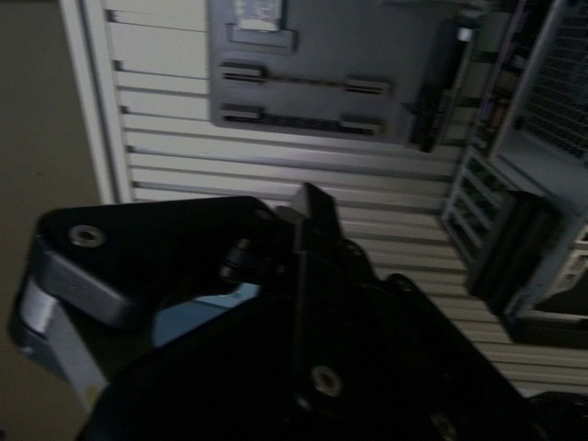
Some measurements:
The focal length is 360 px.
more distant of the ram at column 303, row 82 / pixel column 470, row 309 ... pixel column 470, row 309
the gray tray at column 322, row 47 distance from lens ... 309 millimetres
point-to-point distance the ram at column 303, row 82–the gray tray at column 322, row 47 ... 32 millimetres
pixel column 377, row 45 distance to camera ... 308 millimetres
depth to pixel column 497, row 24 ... 306 millimetres
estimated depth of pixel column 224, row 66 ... 308 millimetres
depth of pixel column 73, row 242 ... 75 millimetres
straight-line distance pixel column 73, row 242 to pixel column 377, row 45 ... 303 millimetres
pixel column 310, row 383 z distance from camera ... 63 millimetres
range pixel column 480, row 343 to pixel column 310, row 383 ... 532 millimetres
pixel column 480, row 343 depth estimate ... 505 millimetres
